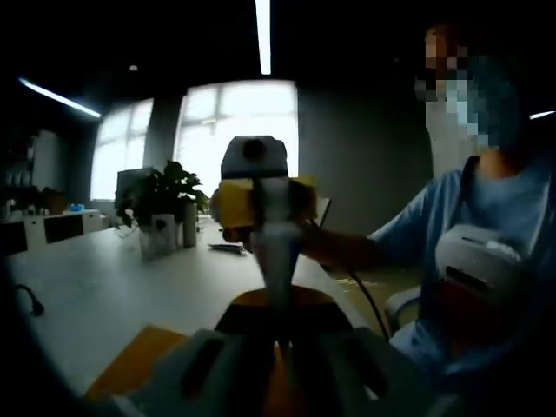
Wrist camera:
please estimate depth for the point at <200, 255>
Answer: Approximately 556 millimeters
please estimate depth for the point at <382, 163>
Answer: Approximately 2331 millimeters
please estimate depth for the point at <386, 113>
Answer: Approximately 2279 millimeters
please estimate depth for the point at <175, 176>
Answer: Approximately 647 millimeters
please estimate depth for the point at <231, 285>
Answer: Approximately 375 millimeters
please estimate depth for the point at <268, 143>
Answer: Approximately 194 millimeters
